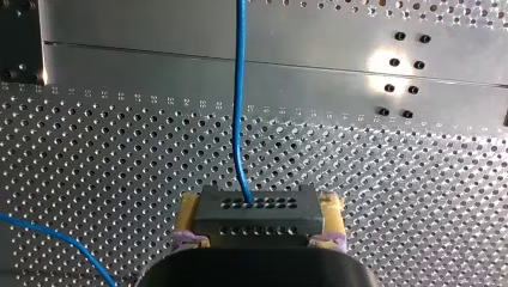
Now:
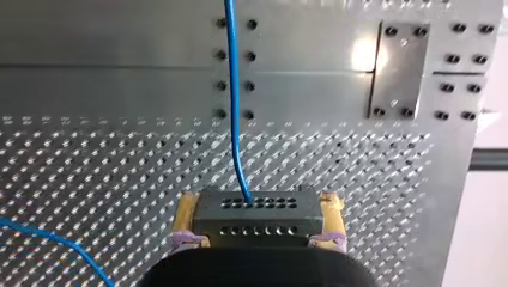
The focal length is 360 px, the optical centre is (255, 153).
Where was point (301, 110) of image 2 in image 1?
[454, 113]
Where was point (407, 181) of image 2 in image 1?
out of view
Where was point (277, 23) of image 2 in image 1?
[448, 38]
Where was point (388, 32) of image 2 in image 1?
out of view
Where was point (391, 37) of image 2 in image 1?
out of view
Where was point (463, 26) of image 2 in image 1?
out of view
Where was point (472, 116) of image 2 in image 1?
out of view
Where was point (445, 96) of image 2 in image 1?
out of view
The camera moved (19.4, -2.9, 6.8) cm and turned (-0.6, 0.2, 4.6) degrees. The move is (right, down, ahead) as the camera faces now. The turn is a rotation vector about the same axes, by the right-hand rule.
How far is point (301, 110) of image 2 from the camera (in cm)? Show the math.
Match in image 1: (454, 113)
Lens distortion: small
With the camera's turn undone = (454, 113) rotated by (0.6, -0.2, -4.6) degrees = (449, 93)
Parallax in x = 449 - 301 = 148 px
Pixels from centre = 449 - 255 = 194 px
Depth = (focal length × move right - pixels from centre × move ahead) / parallax = (360 × 19.4 - 194 × 6.8) / 148 = (6984 - 1319.2) / 148 = 5664.8 / 148 = 38.3 cm
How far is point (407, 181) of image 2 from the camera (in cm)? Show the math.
Match in image 1: out of view, so can't triangulate
Depth ≈ 41.9 cm
